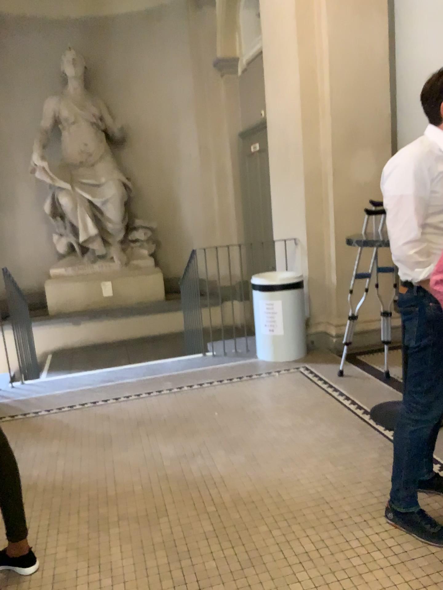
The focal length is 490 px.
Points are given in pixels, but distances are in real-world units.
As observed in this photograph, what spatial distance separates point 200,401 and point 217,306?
122 centimetres

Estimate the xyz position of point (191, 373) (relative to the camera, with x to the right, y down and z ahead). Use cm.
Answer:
(-25, 66, 403)

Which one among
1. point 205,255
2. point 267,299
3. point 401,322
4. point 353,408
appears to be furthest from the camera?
point 205,255

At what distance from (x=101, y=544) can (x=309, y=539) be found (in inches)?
34.1

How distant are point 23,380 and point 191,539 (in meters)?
2.71

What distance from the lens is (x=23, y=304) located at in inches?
172

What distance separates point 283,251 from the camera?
4.47 meters

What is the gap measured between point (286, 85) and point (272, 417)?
2.81 m

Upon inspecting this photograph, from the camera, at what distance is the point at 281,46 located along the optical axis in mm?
4246

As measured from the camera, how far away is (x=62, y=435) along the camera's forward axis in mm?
3096

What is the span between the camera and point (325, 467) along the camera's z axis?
2504 mm

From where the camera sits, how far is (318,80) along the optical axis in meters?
4.12

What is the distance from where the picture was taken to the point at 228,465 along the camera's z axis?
8.55 ft

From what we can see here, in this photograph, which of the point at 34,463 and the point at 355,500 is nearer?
the point at 355,500

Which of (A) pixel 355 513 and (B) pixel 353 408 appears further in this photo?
(B) pixel 353 408

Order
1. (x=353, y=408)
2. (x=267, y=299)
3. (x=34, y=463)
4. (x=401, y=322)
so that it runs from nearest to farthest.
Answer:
(x=401, y=322), (x=34, y=463), (x=353, y=408), (x=267, y=299)

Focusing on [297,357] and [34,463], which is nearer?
[34,463]

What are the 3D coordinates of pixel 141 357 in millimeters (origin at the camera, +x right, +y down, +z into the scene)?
(-803, 630, 4852)

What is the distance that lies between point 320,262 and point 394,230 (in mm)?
2602

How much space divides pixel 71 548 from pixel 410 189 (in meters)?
1.96

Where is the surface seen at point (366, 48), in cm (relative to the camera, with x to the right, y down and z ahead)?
(118, -200, 402)

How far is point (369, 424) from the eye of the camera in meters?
2.86

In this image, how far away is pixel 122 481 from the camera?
2.53m
